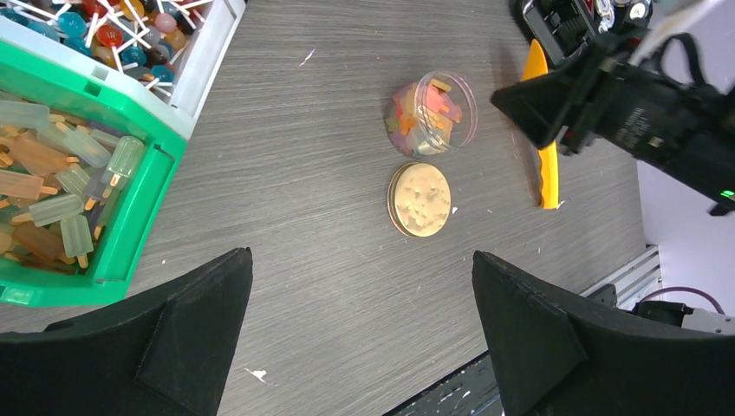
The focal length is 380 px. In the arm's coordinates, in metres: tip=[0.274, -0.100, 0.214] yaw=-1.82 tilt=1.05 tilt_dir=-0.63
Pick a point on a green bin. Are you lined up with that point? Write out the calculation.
Green bin: at (52, 199)
Spot straight below the gripper: (237, 245)
Offset right in the image: about -0.120 m
Offset up in the image: about 0.031 m
Image right, in the arm's axes = (cos(yaw), sin(yaw)) = (cos(-1.82), sin(-1.82)) = (-0.247, -0.969)
Image up, in the arm's axes = (-sin(yaw), cos(yaw)) = (0.969, -0.247)
Move = offset right * image right + offset up * image up = -0.120 * (-0.247, -0.969) + 0.031 * (0.969, -0.247) = (0.060, 0.109) m
Target = tip + move = (0.274, -0.100) + (0.060, 0.109) = (0.334, 0.009) m
Distance to move = sqrt(0.060^2 + 0.109^2) = 0.124 m
Lined up (within 0.02 m)? 0.124 >= 0.02, so no
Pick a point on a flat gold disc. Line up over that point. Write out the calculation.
Flat gold disc: at (420, 199)
Spot straight below the gripper: (237, 245)
Offset right in the image: about 0.193 m
Offset up in the image: about 0.047 m
Image right, in the arm's axes = (cos(yaw), sin(yaw)) = (cos(-1.82), sin(-1.82)) = (-0.247, -0.969)
Image up, in the arm's axes = (-sin(yaw), cos(yaw)) = (0.969, -0.247)
Move = offset right * image right + offset up * image up = 0.193 * (-0.247, -0.969) + 0.047 * (0.969, -0.247) = (-0.002, -0.199) m
Target = tip + move = (0.274, -0.100) + (-0.002, -0.199) = (0.272, -0.299) m
Distance to move = sqrt((-0.002)^2 + (-0.199)^2) = 0.199 m
Lined up already (within 0.02 m)? 0.199 >= 0.02, so no
